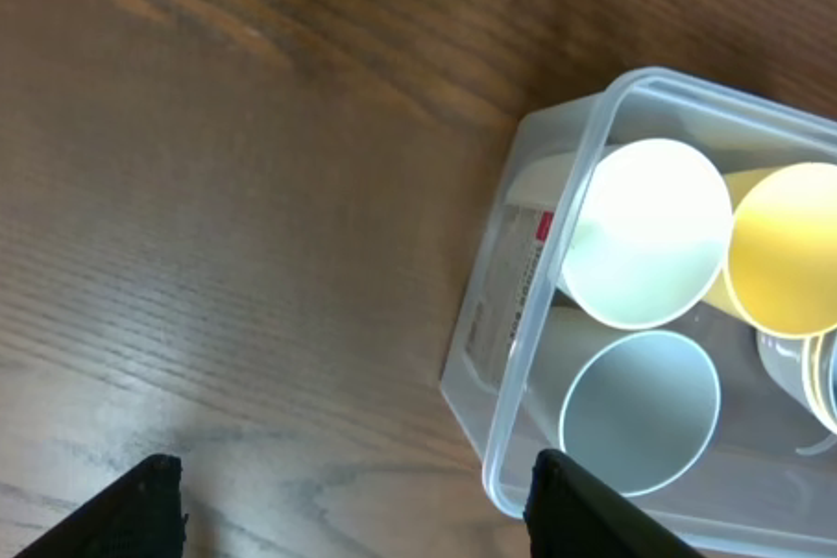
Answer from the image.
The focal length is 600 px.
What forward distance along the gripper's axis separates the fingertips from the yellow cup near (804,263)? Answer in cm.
roughly 17.2 centimeters
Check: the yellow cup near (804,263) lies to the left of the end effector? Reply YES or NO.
NO
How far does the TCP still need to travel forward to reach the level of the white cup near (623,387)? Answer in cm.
roughly 16.6 centimeters
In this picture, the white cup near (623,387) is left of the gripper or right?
right
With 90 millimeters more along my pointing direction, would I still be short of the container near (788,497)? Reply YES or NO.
YES
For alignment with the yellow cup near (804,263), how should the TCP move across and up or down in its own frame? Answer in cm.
right: 20.9 centimeters; down: 4.2 centimeters
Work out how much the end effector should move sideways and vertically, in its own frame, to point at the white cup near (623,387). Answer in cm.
right: 13.7 centimeters; down: 10.6 centimeters
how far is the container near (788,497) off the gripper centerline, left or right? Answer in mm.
right: 266 millimeters
